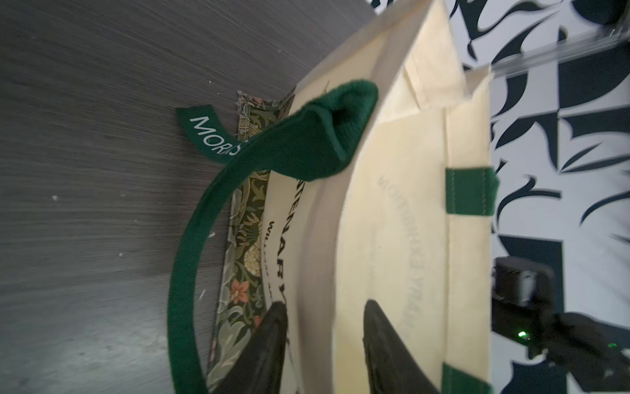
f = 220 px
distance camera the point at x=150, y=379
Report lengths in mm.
200mm
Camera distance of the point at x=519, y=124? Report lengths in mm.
682mm
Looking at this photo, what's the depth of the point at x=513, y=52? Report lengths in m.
0.657m
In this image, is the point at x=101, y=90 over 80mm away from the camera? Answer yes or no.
Yes
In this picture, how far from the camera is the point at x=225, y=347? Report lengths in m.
0.240m
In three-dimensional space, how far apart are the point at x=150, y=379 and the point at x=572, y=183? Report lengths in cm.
93.7cm
